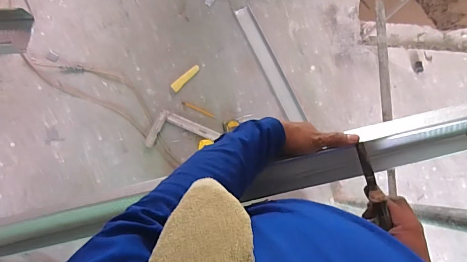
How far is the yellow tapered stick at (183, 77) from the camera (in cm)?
133.2
